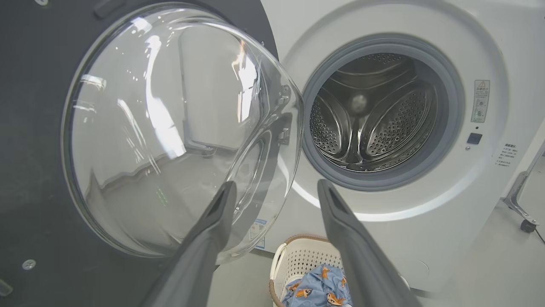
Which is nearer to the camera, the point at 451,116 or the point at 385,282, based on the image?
the point at 385,282

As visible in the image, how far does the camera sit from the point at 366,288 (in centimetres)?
6.2

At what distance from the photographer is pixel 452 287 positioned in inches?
24.37

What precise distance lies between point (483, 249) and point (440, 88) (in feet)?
2.590

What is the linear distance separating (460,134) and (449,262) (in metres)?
0.336

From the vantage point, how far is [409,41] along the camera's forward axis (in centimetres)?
36.3

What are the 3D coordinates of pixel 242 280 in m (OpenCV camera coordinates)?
(-0.088, 0.339, 0.604)

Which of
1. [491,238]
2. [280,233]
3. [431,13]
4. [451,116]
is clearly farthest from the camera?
[491,238]

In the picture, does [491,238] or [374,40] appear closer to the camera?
[374,40]

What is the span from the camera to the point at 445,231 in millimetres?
485

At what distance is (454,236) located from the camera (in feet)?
1.586

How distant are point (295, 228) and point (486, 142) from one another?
0.473 meters

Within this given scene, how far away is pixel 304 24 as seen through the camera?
397 millimetres

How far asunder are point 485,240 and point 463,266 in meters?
0.259

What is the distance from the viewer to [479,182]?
1.398 ft

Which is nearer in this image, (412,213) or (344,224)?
(344,224)

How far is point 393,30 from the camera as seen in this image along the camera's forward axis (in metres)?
0.365

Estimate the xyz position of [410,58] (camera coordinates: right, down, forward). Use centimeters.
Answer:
(27.8, -21.3, 40.9)

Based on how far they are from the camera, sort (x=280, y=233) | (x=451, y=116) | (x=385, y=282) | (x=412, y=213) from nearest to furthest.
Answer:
(x=385, y=282) < (x=451, y=116) < (x=412, y=213) < (x=280, y=233)

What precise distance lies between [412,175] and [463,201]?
0.384 ft

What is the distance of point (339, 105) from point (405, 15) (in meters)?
0.399

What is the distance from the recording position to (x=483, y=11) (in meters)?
0.323

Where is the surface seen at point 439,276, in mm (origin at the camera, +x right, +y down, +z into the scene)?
(447, 300, 539)
